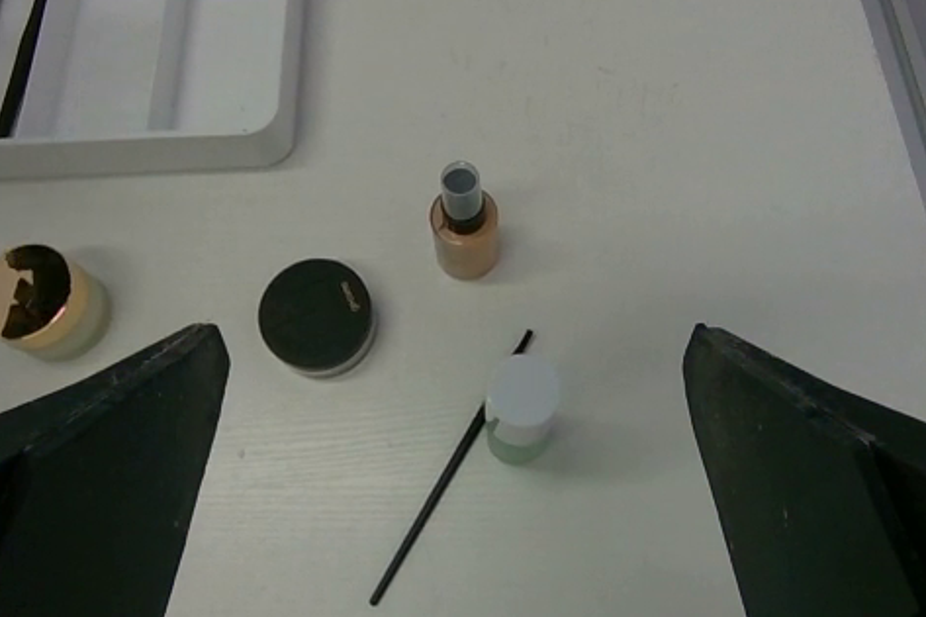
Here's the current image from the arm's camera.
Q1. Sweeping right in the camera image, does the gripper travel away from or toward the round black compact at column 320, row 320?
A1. away from

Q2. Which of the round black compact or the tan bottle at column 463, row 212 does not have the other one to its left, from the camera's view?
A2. the round black compact

